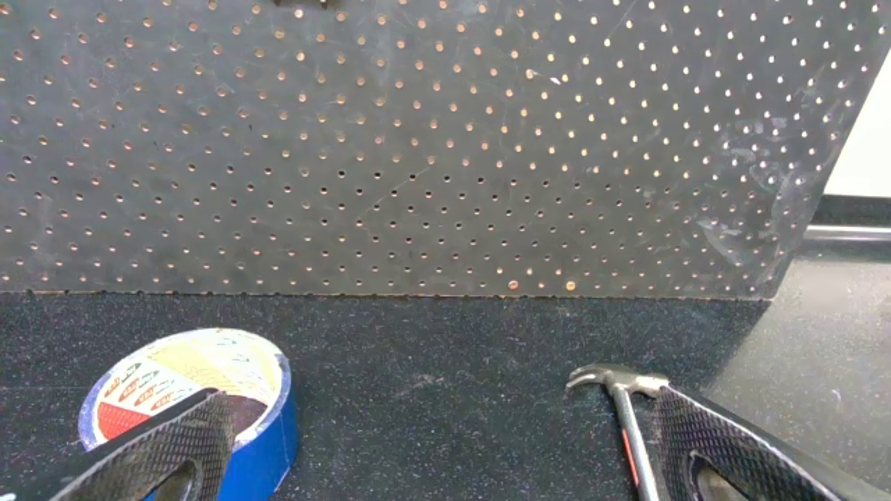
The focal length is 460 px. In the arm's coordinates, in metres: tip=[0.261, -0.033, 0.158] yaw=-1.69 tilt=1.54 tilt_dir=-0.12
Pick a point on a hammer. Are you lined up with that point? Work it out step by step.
Hammer: at (629, 426)
Going straight down, the gripper lands: below the image
Error right in the image ≈ 0.122 m
Error up in the image ≈ 0.114 m
Image right, in the arm's axes = (cos(yaw), sin(yaw)) = (cos(-1.69), sin(-1.69)) = (-0.119, -0.993)
Image up, in the arm's axes = (-sin(yaw), cos(yaw)) = (0.993, -0.119)
Move = error right * image right + error up * image up = 0.122 * (-0.119, -0.993) + 0.114 * (0.993, -0.119) = (0.099, -0.135) m
New position = tip + move = (0.261, -0.033) + (0.099, -0.135) = (0.360, -0.168) m
Distance to move = sqrt(0.099^2 + (-0.135)^2) = 0.167 m
Lined up (within 0.02 m)? 0.167 >= 0.02, so no
